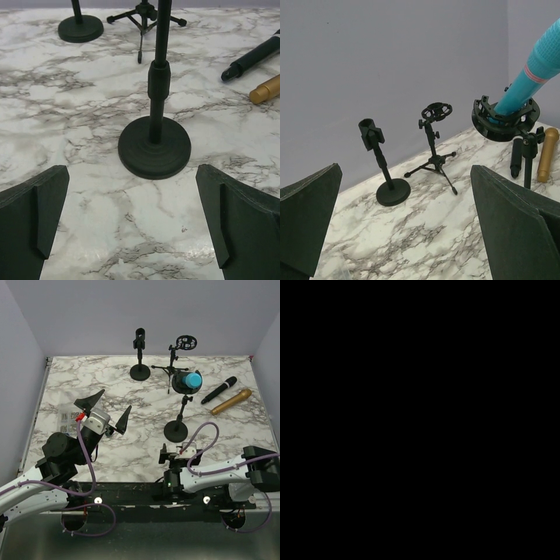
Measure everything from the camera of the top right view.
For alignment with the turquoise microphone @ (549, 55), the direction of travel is right.
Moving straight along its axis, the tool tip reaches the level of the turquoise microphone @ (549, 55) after 0.148 metres.
